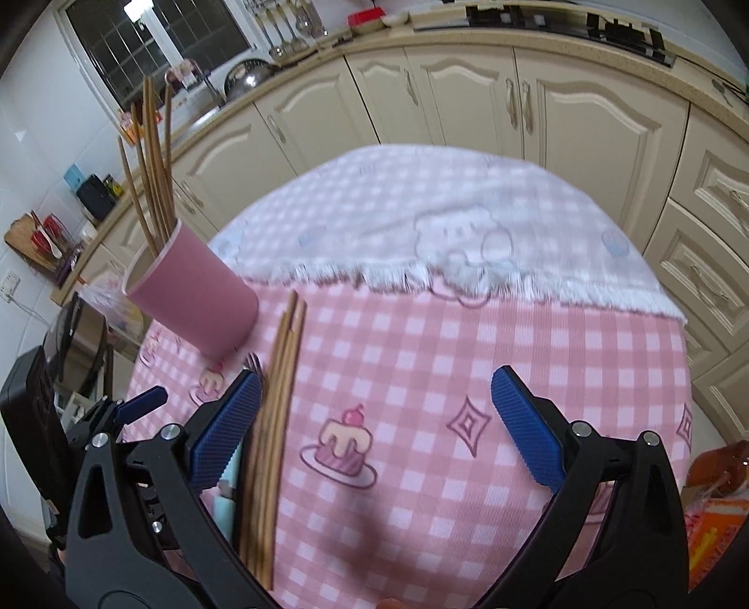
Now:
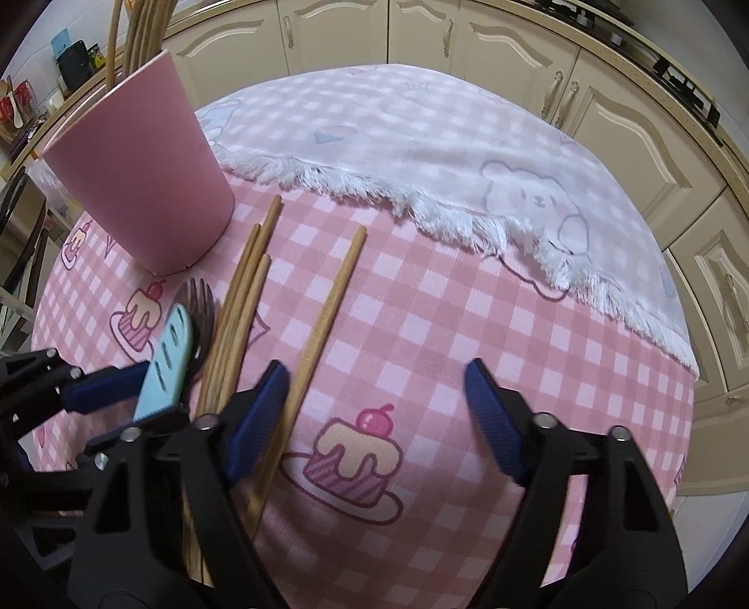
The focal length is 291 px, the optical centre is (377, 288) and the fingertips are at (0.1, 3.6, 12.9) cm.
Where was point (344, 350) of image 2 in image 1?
[331, 376]
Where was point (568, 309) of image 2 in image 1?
[493, 309]
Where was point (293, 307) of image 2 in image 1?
[300, 358]
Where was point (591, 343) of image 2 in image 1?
[519, 329]
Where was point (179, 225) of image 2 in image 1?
[223, 323]
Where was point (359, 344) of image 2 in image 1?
[340, 371]
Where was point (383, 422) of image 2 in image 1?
[357, 417]
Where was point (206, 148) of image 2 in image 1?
[228, 273]
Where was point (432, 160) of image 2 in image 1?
[378, 231]
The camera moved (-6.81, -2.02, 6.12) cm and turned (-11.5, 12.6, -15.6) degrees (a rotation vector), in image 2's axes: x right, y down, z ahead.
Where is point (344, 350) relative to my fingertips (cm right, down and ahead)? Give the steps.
Same point in image 1: (331, 376)
Lens distortion: small
With the camera's turn undone = (331, 376) rotated by (11.5, -12.6, 15.6) degrees = (250, 295)
Disparity in x = 250 - 344 = -94 px
Pixels from centre = 250 - 377 = -127 px
Depth = (focal length · move right - pixels from centre · move ahead) / disparity = (291 · (-6.81) - (-127) · 6.12) / (-94) = (-1981.71 - (-777.24)) / (-94) = -1204.47 / (-94) = 12.8 cm
Right of the camera = (x - centre x) · depth / focal length = (344 - 377) · 12.8 / 291 = -1.5 cm
Down from the camera = (y - centre y) · depth / focal length = (350 - 288) · 12.8 / 291 = 2.7 cm
Offset = (right, down, depth) - fingertips = (-1.5, 2.7, 12.8) - (0.1, 3.6, 12.9) = (-1.6, -0.9, -0.1) cm
Between the fingers? yes
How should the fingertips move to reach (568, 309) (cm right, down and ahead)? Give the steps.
Same point in image 1: (493, 309)
Lens distortion: too large to triangulate
Estimated depth ≈ 13.0 cm
Right of the camera ≈ 10.2 cm
Down from the camera ≈ 1.1 cm
Offset = (right, down, depth) - fingertips = (10.2, 1.1, 13.0) - (0.1, 3.6, 12.9) = (10.1, -2.5, 0.1) cm
Between the fingers? no
